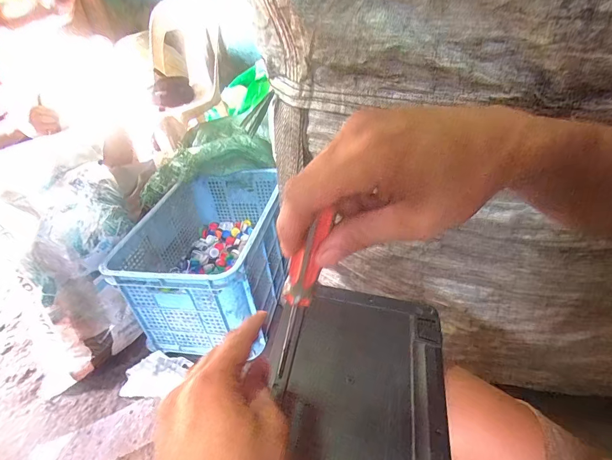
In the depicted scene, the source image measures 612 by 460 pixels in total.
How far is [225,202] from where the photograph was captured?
1.241 m

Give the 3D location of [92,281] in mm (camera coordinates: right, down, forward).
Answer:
(-518, 124, 874)

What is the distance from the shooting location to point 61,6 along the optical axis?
963mm

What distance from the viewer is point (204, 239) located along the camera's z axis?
1.237 meters

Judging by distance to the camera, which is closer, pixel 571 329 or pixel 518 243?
pixel 518 243

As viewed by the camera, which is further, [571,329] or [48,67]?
[48,67]

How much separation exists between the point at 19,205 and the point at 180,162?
59.4cm

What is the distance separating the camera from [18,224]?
1.332 metres

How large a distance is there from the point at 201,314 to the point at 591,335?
2.500 ft

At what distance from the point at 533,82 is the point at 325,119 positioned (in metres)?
0.284

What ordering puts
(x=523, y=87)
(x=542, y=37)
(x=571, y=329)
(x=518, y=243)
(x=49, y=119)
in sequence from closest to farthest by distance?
(x=542, y=37), (x=523, y=87), (x=518, y=243), (x=571, y=329), (x=49, y=119)

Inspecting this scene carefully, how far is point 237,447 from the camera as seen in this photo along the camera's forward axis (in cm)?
18.0

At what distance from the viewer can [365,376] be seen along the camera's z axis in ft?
1.132

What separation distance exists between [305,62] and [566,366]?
2.180ft

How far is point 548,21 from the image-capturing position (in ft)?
1.104

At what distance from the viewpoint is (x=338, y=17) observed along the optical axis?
0.456 m

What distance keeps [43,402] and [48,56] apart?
4.730ft

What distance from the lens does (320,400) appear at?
33.7 cm

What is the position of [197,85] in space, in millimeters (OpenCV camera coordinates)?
(-451, -600, 1496)

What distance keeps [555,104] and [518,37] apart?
0.263 feet

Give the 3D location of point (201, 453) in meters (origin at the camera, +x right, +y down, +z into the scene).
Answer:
(-0.052, 0.110, 0.178)

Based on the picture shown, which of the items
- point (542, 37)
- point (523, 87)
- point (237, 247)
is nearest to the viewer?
point (542, 37)

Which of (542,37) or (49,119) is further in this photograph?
(49,119)
